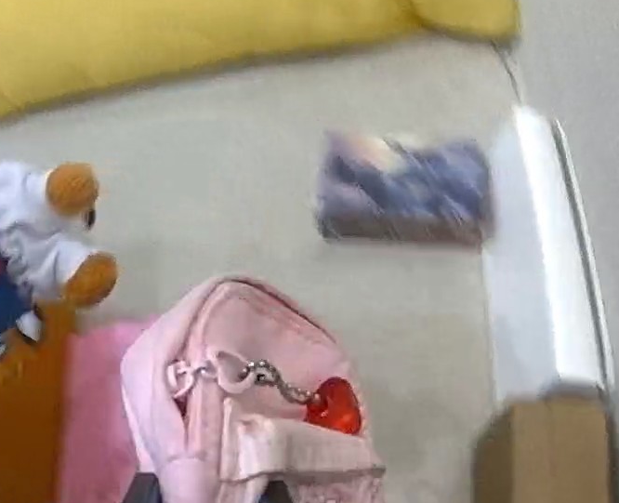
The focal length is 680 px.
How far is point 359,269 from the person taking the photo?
1.304 feet

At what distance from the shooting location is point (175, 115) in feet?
1.638

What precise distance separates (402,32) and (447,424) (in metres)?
0.275

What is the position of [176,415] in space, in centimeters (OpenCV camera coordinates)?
(-2.5, 3.1, 12.9)

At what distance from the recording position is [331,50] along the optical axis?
49.7 cm

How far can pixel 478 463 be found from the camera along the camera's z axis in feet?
1.044

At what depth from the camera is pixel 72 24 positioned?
50.1cm

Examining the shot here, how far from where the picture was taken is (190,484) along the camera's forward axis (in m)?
0.120

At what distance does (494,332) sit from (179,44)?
11.86 inches

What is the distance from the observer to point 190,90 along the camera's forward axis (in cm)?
51.1

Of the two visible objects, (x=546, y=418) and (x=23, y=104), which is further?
(x=23, y=104)

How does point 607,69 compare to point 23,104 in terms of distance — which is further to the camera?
point 23,104

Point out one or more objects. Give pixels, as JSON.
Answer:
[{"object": "pink fabric pouch", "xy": [248, 412]}]

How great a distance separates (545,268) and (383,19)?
22.8cm

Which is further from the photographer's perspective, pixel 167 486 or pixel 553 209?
pixel 553 209

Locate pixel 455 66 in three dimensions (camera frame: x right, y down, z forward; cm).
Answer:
(10.4, -13.0, 47.0)

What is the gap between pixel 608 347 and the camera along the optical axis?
29.7 cm

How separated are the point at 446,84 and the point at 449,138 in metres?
0.049
